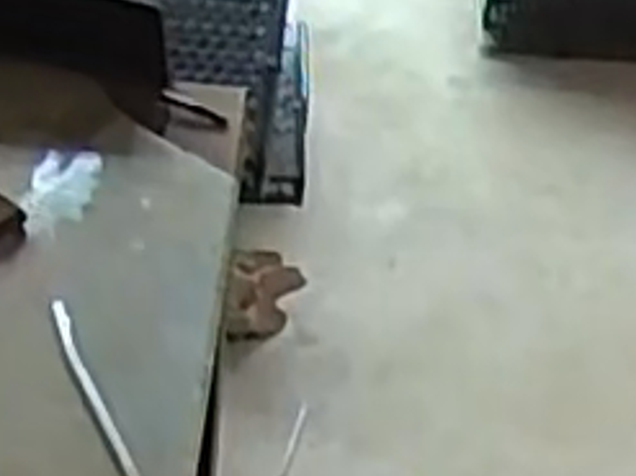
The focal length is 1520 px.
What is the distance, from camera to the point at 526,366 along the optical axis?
1.330 metres

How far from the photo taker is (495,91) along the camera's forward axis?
1.606 m

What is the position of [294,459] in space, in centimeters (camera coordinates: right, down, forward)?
(-1.9, 17.7, 121.9)

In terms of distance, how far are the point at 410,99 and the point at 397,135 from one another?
63 mm

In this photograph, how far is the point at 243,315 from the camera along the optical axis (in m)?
1.329

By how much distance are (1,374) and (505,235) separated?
87.6 centimetres

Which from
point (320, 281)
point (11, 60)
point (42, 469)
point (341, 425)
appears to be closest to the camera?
point (42, 469)

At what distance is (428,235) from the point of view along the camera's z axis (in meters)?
1.423

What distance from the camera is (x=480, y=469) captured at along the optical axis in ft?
3.982

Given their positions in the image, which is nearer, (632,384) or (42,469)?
(42,469)

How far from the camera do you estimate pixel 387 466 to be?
4.045ft

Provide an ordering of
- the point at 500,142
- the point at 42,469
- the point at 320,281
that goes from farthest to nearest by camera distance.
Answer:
the point at 500,142
the point at 320,281
the point at 42,469

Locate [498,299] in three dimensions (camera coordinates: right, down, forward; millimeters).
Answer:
(162, 56, 1382)

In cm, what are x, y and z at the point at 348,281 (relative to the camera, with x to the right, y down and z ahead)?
(2.8, 3.9, 137.9)

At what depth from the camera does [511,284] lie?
1395 millimetres

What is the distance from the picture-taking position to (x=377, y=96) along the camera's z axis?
160.7cm

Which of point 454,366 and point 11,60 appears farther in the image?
point 454,366

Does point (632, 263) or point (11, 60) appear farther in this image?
point (632, 263)

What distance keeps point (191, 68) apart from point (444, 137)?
616 mm

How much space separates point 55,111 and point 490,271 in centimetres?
73.6

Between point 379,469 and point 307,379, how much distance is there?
0.345 ft

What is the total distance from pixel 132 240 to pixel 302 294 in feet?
2.328

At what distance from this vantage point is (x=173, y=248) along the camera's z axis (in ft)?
2.143
